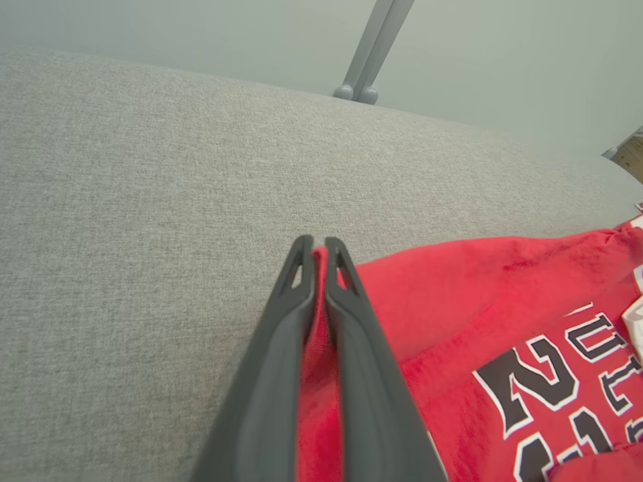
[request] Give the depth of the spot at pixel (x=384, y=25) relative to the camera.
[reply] 21.2 inches.
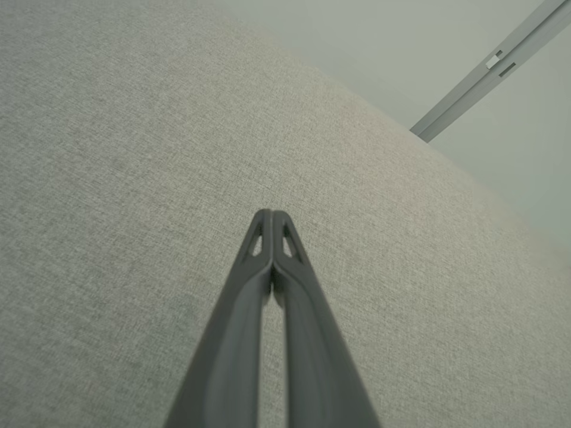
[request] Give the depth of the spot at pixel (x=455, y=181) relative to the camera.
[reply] 15.1 inches.
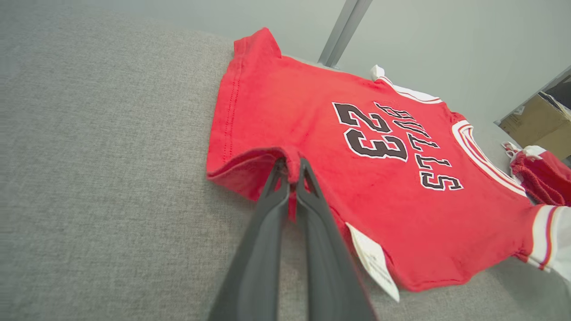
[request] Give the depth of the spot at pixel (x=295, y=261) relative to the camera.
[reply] 5.7 inches.
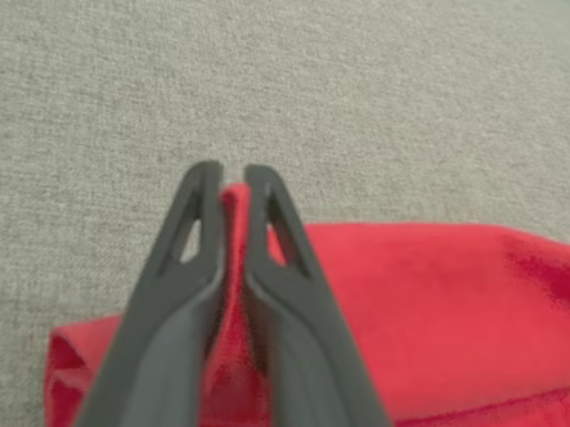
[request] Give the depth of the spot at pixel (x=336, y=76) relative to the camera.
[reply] 9.2 inches.
